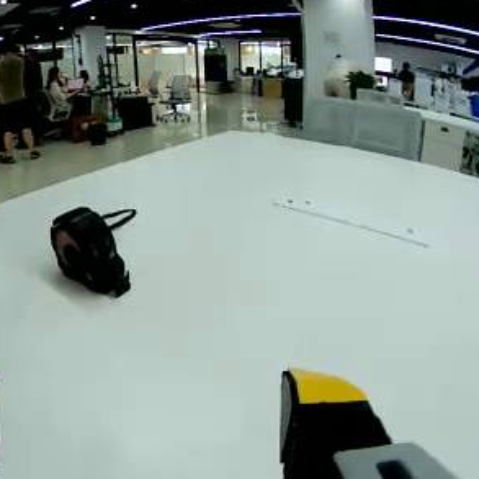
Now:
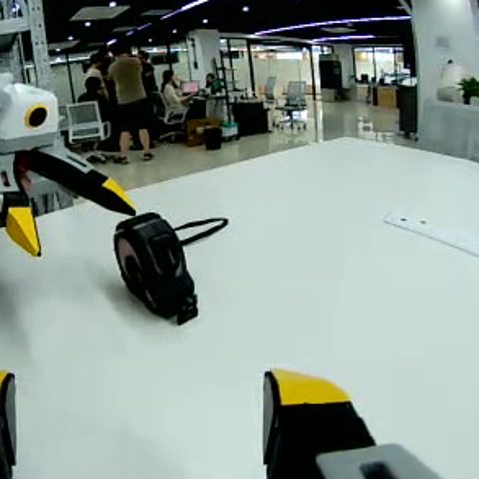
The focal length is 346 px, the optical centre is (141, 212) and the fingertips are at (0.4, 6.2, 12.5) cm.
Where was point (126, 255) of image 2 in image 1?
[65, 244]
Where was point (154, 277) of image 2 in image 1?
[92, 260]
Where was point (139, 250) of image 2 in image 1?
[79, 239]
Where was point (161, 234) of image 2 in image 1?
[95, 224]
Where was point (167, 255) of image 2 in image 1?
[104, 242]
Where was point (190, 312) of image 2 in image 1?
[124, 287]
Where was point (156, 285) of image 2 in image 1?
[94, 267]
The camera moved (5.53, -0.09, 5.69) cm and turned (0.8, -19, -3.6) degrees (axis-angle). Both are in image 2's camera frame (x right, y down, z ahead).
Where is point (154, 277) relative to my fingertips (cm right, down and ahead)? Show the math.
Same point in image 1: (92, 260)
Lens distortion: small
With the camera's turn undone = (92, 260) rotated by (-0.8, 19, 3.6) degrees = (205, 266)
Disparity in x = 205 − 154 = 51 px
Pixels from centre = 205 − 141 = 64 px
Depth = (focal length × move right − pixels from centre × move ahead) ÷ disparity = (346 × 5.53 − 64 × 5.69) ÷ 51 = (1913.38 − 364.16) ÷ 51 = 1549.22 ÷ 51 = 30.4 cm
Right of the camera = (x − centre x) × depth ÷ focal length = (154 − 141) × 30.4 ÷ 346 = 1.1 cm
Down from the camera = (y − centre y) × depth ÷ focal length = (277 − 212) × 30.4 ÷ 346 = 5.7 cm
From the fingertips = (right, down, depth) − fingertips = (1.1, 5.7, 30.4) − (0.4, 6.2, 12.5) = (0.7, -0.5, 17.9) cm
Is that point where the fingertips would close? no
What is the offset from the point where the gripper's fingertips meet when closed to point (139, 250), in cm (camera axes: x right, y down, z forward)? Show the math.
Same point in image 1: (79, 239)
Lens distortion: small
With the camera's turn undone = (79, 239) rotated by (-0.8, 19, 3.6) degrees = (193, 243)
Disparity in x = 193 − 139 = 54 px
Pixels from centre = 193 − 141 = 52 px
Depth = (focal length × move right − pixels from centre × move ahead) ÷ disparity = (346 × 5.53 − 52 × 5.69) ÷ 54 = (1913.38 − 295.88) ÷ 54 = 1617.5 ÷ 54 = 30.0 cm
Right of the camera = (x − centre x) × depth ÷ focal length = (139 − 141) × 30.0 ÷ 346 = -0.2 cm
Down from the camera = (y − centre y) × depth ÷ focal length = (250 − 212) × 30.0 ÷ 346 = 3.3 cm
From the fingertips = (right, down, depth) − fingertips = (-0.2, 3.3, 30.0) − (0.4, 6.2, 12.5) = (-0.6, -2.9, 17.5) cm
Is that point where the fingertips would close? no
